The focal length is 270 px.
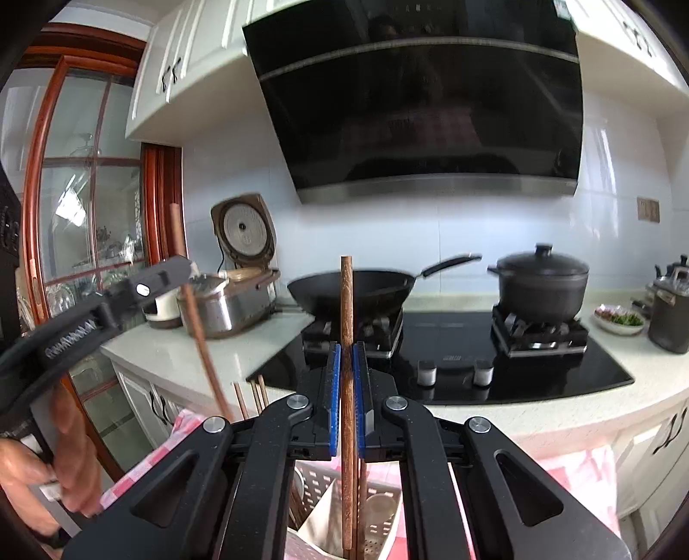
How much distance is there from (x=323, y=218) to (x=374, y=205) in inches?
7.63

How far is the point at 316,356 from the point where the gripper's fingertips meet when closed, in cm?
47.8

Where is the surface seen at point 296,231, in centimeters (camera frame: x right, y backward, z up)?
(-18.7, -98.1, 20.0)

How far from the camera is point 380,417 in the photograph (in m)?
0.076

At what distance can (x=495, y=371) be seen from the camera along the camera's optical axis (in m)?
0.439

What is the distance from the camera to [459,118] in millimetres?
549

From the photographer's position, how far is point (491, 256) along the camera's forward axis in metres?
0.788

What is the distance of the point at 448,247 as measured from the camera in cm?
82.7

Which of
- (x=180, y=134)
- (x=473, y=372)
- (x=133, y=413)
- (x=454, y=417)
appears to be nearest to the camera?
(x=454, y=417)

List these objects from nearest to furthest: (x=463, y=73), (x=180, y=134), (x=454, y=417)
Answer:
(x=454, y=417), (x=463, y=73), (x=180, y=134)

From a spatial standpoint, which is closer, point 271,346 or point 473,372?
point 473,372

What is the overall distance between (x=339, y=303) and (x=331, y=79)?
575mm

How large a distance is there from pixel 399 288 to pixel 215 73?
2.751 ft

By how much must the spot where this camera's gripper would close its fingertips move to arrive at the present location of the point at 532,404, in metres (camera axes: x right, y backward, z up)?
(0.302, -0.192, -0.158)

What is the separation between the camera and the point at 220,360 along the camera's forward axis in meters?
0.598

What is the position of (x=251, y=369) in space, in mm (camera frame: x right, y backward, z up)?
(-214, -554, -190)

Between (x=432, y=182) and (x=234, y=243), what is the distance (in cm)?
74.1

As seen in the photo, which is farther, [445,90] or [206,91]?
[206,91]

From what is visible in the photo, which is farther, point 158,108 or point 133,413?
point 133,413

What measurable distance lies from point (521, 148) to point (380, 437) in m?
0.794

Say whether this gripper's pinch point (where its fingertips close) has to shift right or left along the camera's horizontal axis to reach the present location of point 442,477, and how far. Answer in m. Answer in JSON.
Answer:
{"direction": "right", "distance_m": 0.022}

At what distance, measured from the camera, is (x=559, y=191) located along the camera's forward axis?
1.919 feet

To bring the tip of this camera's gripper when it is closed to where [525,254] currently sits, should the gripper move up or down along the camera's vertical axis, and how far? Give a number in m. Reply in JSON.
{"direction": "up", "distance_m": 0.109}

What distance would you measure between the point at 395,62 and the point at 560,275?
61.9 cm

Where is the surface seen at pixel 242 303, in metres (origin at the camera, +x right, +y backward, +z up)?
(-0.313, -0.763, -0.057)

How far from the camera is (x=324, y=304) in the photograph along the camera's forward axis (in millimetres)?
561

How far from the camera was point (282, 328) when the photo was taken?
0.793m
